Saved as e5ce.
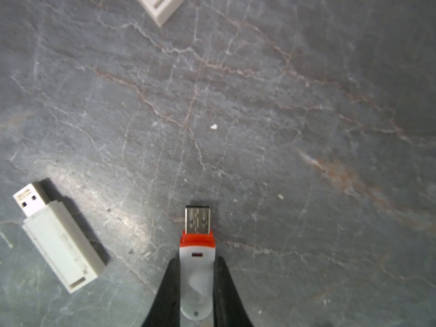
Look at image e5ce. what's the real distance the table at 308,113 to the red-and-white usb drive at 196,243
It's about 7.8 centimeters.
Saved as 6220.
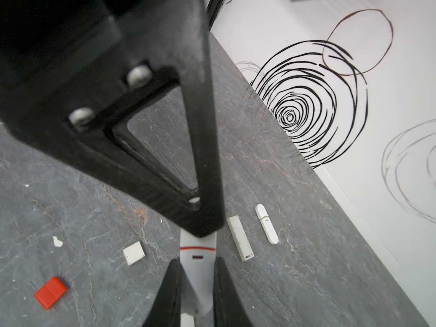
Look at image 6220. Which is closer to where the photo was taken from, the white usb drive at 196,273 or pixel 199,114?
Pixel 199,114 is nearer the lens.
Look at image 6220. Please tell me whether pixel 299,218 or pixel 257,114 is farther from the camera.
Pixel 257,114 is further away.
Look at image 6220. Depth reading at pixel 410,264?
Somewhere near 44.3 centimeters.
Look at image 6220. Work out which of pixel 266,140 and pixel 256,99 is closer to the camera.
That's pixel 266,140.
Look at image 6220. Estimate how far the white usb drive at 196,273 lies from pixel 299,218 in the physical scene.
Straight line: 32.3 centimeters.
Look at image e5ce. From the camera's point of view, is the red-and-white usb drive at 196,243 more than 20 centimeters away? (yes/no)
no
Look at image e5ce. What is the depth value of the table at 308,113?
Maybe 9.2 centimeters.
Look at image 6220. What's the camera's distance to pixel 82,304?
It's about 14.9 centimeters away.
